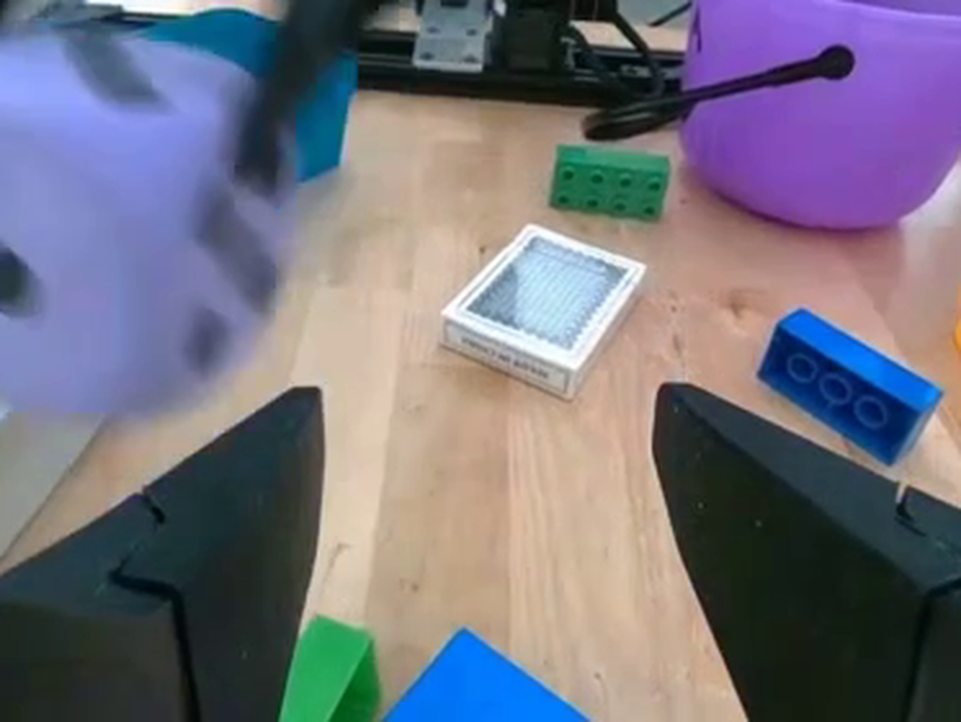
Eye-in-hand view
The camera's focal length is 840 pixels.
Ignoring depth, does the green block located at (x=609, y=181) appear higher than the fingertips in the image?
Yes.

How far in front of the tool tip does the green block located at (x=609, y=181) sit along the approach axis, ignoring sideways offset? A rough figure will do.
About 14 inches along the axis.

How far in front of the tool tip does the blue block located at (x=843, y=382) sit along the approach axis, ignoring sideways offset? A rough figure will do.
About 8 inches along the axis.

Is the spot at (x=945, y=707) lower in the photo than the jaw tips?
Yes.

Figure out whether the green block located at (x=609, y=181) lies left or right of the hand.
right

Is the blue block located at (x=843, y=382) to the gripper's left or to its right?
The blue block located at (x=843, y=382)? right.

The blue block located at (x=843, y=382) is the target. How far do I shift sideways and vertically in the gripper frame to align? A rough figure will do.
Shift 7 inches to the right and 4 inches down.

